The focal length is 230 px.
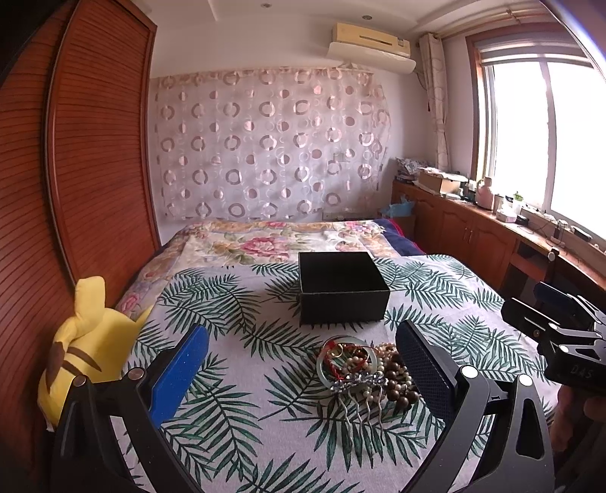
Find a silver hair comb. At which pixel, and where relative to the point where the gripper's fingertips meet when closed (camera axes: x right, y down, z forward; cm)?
[358, 382], offset (6.1, 10.0, 9.3)

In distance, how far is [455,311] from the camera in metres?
0.34

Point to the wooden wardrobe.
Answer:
(76, 152)

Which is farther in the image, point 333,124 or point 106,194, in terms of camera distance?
point 333,124

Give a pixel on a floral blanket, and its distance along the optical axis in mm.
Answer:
(284, 239), 1348 mm

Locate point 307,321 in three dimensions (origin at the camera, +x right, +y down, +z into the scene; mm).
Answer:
(7, 90, 326)

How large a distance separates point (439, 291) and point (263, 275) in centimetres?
34.9

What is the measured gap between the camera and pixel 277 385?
0.24 m

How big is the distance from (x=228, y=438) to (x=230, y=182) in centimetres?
211.8

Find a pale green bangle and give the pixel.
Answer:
[319,368]

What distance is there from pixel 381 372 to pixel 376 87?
2.45m

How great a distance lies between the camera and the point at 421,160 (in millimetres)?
2067

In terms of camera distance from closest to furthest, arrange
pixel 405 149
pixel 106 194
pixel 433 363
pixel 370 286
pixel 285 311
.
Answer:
1. pixel 433 363
2. pixel 285 311
3. pixel 370 286
4. pixel 106 194
5. pixel 405 149

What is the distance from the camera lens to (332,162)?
2062 millimetres

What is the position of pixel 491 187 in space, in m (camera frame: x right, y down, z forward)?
(1.382, -0.521, 1.235)

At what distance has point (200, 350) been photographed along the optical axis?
0.326ft

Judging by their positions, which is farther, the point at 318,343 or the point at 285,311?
the point at 285,311

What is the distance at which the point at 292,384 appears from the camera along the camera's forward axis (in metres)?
0.24

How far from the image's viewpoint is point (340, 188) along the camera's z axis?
7.153 ft

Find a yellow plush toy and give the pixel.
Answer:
[87, 341]

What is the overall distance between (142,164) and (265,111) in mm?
1247

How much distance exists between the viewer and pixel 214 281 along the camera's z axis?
1.400 feet
